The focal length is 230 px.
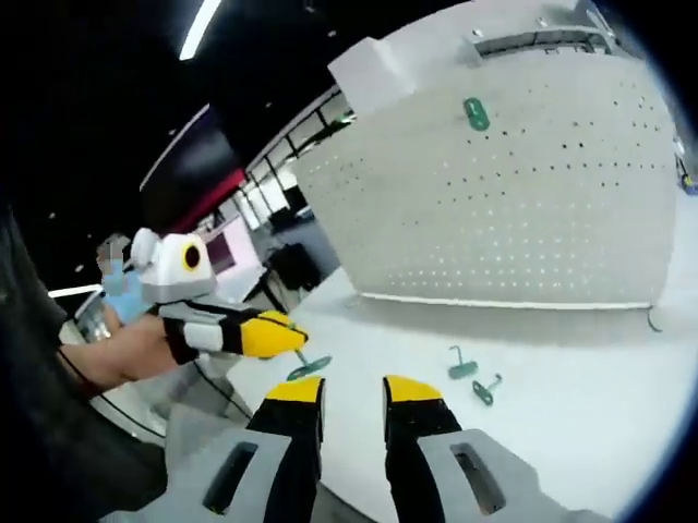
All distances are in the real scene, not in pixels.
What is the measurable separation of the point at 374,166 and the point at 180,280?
32.1cm

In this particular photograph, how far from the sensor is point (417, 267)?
16.90 inches

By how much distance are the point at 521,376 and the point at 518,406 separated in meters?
0.047

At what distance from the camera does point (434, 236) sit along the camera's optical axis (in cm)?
36.5

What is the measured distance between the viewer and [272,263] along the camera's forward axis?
289.7 cm

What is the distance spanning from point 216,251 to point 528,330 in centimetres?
108.5

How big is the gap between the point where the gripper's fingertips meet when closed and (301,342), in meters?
0.065

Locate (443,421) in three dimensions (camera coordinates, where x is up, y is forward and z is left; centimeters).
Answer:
(-5.2, 6.3, -3.1)

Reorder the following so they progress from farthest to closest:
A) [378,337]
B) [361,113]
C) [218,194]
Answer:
[361,113], [218,194], [378,337]

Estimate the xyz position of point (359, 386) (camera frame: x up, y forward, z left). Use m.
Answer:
(-0.195, 0.353, -0.010)

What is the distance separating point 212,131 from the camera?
0.547 m

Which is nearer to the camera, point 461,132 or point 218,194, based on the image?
point 461,132

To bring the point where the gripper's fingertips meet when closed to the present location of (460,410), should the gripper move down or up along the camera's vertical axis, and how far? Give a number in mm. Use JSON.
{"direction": "down", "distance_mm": 127}

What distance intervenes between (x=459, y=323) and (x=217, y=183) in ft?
2.583

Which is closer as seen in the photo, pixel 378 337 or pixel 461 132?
pixel 461 132

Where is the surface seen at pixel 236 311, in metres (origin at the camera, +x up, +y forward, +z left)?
(-0.037, 0.190, 0.106)

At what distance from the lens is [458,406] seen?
0.243m

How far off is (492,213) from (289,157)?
498.1cm

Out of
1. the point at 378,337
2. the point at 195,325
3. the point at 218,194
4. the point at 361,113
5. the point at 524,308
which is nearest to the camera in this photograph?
the point at 195,325

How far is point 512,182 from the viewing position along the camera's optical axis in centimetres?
23.3

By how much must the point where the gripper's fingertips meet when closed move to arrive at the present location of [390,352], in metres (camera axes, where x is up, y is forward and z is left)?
(-0.092, 0.263, -0.056)

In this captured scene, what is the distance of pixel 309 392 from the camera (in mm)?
86

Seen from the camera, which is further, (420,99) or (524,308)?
(524,308)

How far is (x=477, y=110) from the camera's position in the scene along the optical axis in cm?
20.4

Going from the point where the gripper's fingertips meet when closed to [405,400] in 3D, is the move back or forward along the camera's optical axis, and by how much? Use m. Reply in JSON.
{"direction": "back", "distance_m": 0.049}

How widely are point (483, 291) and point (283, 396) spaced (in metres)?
0.382

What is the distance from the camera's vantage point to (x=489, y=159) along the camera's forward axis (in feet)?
0.774
